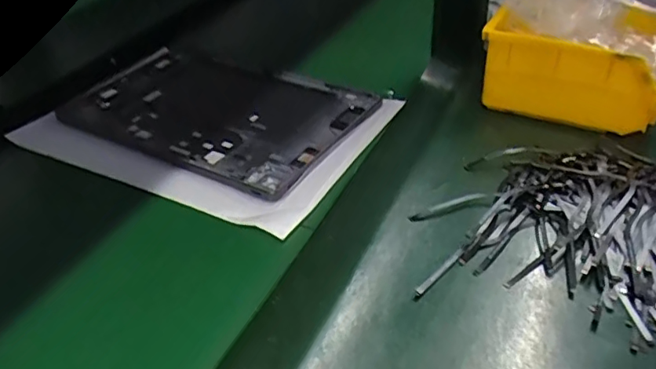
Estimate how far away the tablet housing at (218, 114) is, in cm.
50.6
